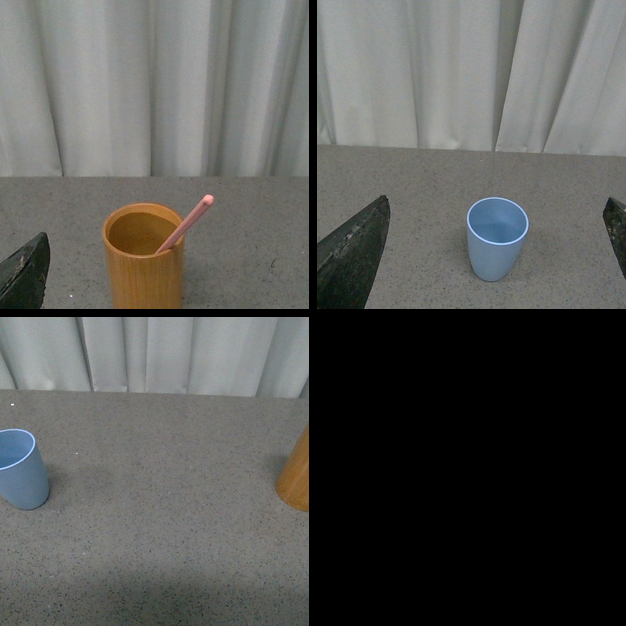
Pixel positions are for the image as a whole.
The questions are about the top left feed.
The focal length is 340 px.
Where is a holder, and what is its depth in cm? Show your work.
Pixel: (144, 270)
Edges: (107, 271), (182, 271)
Apparent size = 182 - 107 = 75 px
Physical size ≈ 7.6 cm
Depth = focal length × physical size / apparent size = 340 × 7.6 / 75 = 34.5 cm
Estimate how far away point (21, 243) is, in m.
0.501
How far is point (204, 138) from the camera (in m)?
0.635
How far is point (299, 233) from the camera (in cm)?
52.2
